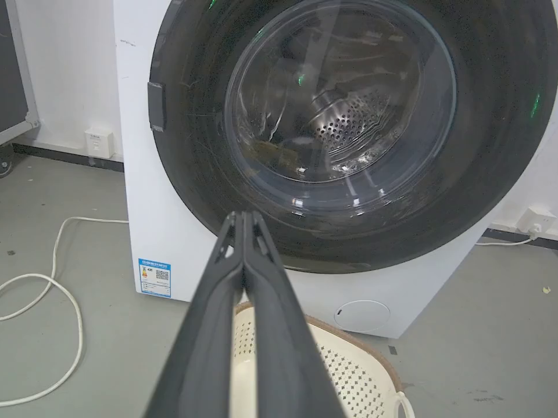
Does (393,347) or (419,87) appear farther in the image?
(393,347)

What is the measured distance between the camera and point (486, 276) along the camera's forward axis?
3.272ft

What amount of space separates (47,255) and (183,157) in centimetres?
57.6

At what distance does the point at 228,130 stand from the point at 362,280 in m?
0.38

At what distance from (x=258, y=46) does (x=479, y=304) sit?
94.0cm

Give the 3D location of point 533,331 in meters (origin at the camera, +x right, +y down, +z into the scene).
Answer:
(0.701, 0.339, 0.832)

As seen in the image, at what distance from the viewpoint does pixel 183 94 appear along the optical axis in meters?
0.36

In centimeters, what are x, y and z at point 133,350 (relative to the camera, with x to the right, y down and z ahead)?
(-29.1, 28.6, 54.6)

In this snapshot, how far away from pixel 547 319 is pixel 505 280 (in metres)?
0.15

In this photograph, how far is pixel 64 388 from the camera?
1.514 feet

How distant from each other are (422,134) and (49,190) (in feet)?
3.64

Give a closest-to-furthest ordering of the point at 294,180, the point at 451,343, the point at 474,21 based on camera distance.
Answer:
the point at 474,21 → the point at 294,180 → the point at 451,343

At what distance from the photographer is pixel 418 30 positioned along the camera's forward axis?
1.135 ft

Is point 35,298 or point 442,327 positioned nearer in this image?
point 35,298

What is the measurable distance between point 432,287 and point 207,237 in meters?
0.44

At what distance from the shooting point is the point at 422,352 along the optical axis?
709mm

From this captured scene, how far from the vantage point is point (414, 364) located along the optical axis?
0.68 m

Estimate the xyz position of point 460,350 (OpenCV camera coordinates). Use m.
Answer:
(0.441, 0.347, 0.735)

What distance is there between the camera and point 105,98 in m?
0.92

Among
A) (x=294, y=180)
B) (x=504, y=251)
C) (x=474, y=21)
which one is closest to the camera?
(x=474, y=21)

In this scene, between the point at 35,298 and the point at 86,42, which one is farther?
the point at 86,42

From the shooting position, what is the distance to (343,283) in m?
0.58

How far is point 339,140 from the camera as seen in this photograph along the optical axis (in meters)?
0.46
